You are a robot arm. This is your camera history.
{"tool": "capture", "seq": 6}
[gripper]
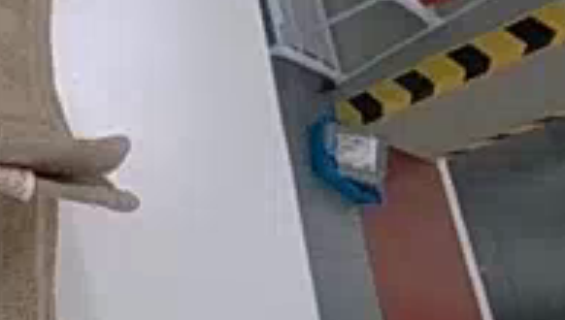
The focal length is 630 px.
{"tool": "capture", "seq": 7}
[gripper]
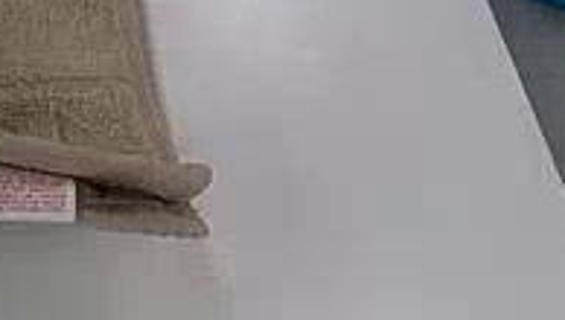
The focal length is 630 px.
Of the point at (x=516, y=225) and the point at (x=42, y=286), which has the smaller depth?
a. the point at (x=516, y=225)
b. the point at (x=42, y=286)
b.
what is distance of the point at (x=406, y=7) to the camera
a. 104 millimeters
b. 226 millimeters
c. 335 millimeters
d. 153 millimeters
c.
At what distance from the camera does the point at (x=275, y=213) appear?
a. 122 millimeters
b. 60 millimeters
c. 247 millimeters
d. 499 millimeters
c.
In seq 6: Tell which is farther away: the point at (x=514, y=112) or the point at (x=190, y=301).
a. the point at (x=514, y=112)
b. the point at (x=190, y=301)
a.
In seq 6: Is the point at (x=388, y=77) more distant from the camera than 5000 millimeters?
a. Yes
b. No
b.
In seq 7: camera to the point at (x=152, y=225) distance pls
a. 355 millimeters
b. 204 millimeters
b.
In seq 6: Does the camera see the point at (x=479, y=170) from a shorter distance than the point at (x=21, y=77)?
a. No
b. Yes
a.
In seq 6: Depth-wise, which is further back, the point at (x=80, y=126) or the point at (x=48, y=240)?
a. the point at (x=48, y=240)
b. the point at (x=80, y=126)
b.
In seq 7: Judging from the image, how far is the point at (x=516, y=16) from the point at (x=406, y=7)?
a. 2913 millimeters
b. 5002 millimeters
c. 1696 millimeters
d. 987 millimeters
c.
